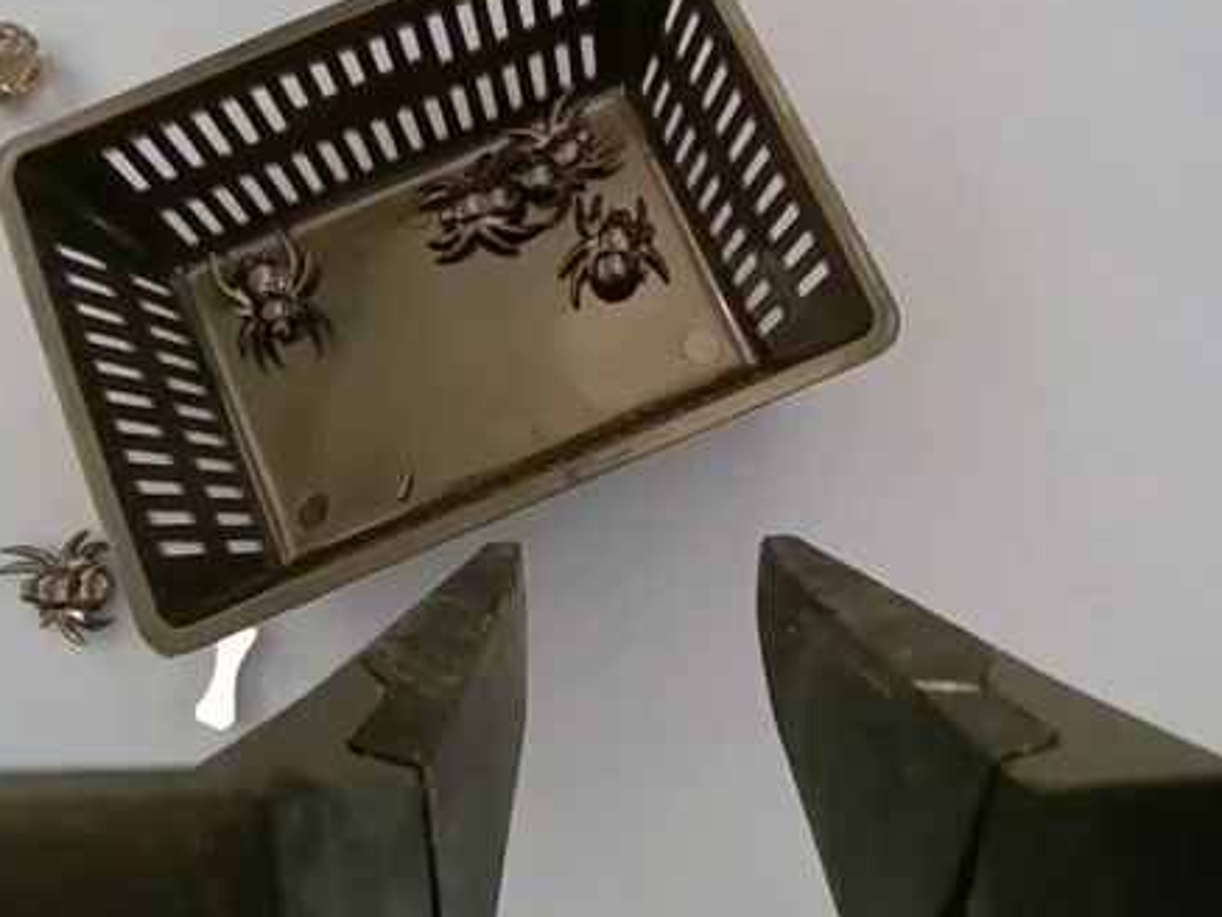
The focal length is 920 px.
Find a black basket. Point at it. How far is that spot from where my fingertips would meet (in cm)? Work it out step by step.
Where the fingertips would meet: pixel (637, 596), depth ~ 10.9 cm
Black basket: pixel (448, 303), depth ~ 23.2 cm
Ahead = object depth - fingertip depth = 23.2 - 10.9 = 12.3 cm
Right of the fingertips ~ -3.6 cm
Down from the fingertips ~ -5.3 cm
Total distance = sqrt(ahead**2 + right**2 + down**2) = sqrt(12.3**2 + (-3.6)**2 + (-5.3)**2) = 13.9 cm
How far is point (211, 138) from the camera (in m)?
0.203
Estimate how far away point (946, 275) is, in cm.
22.9
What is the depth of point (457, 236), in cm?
23.3
